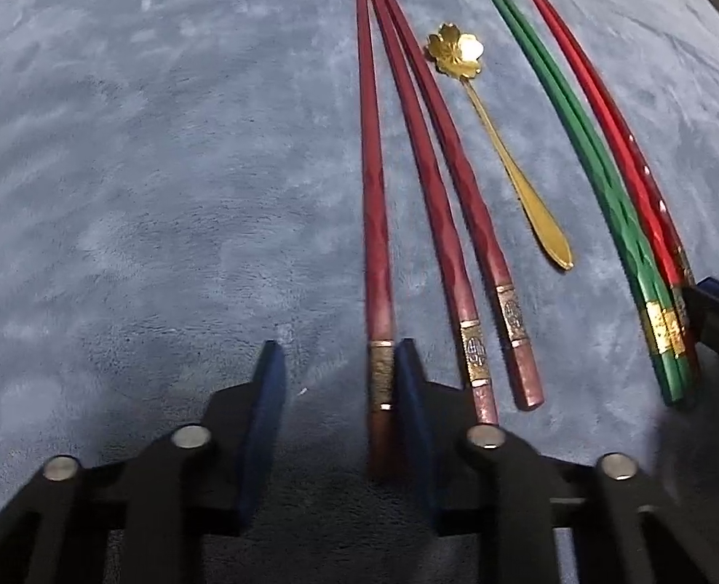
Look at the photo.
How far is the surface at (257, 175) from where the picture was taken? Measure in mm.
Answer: About 144 mm from the camera.
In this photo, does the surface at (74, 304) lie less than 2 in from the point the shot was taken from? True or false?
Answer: False
